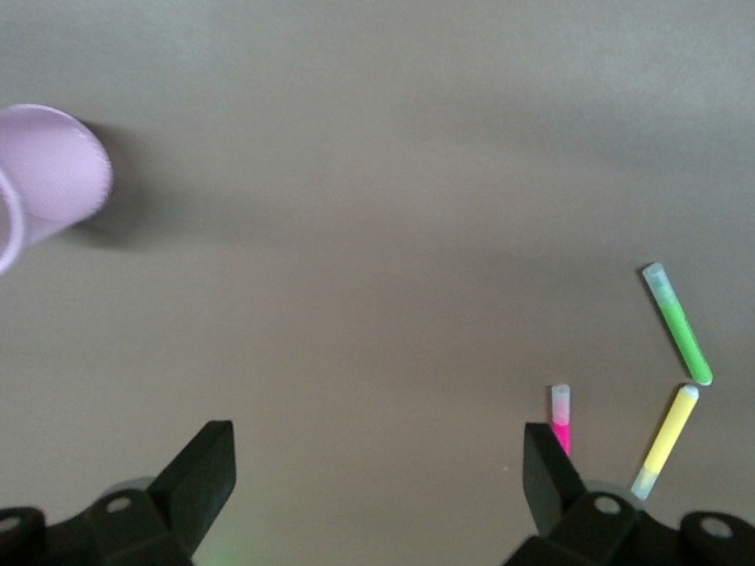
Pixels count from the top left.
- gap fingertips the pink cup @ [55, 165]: 10.6 inches
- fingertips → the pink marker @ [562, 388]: 12.1 inches
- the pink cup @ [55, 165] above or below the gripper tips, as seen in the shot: above
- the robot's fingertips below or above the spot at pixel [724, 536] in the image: above
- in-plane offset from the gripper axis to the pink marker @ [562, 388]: right 5.7 inches, down 2.7 inches
